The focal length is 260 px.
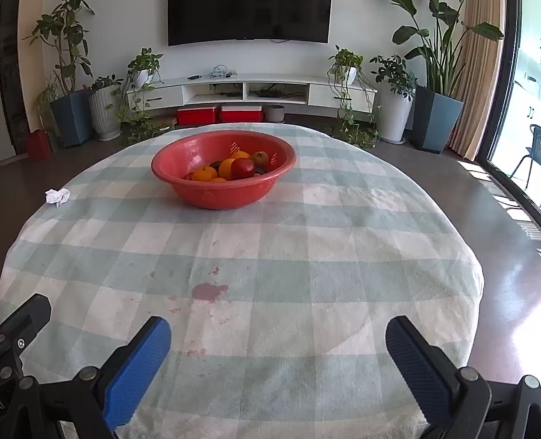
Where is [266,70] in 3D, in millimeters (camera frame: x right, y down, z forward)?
(-45, -1278, 1980)

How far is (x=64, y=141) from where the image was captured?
1.878 m

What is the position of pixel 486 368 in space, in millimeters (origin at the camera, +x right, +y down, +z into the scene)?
(781, 512, 580)

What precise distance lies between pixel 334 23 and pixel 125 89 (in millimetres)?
1790

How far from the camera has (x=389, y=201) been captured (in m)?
0.356

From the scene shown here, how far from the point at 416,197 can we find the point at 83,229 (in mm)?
502

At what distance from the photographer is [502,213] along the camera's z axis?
137.0 cm

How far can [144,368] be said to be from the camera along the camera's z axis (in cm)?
7.4

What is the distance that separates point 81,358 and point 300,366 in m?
0.188

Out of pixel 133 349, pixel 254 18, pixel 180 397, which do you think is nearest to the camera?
pixel 133 349

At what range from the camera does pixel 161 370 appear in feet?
0.533

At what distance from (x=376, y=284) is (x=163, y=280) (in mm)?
206

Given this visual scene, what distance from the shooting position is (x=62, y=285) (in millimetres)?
219

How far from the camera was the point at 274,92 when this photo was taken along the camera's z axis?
78.26 inches

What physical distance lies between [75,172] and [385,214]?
2011 mm

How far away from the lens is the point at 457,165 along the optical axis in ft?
6.129

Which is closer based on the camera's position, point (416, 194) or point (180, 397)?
point (180, 397)

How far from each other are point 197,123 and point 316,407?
2.213 meters

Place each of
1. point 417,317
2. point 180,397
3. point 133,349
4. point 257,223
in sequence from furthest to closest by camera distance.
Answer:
1. point 257,223
2. point 417,317
3. point 180,397
4. point 133,349

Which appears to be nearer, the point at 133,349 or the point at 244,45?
the point at 133,349

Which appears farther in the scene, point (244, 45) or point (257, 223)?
point (244, 45)

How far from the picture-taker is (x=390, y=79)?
1.663 meters

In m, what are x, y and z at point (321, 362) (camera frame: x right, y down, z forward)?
(0.038, 0.106, 0.172)
